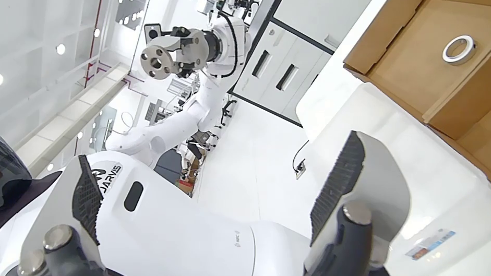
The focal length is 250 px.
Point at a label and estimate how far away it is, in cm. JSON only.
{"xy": [430, 243], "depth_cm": 33.7}
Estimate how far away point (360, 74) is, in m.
0.57
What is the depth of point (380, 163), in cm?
8.0
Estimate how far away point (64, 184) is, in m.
0.10
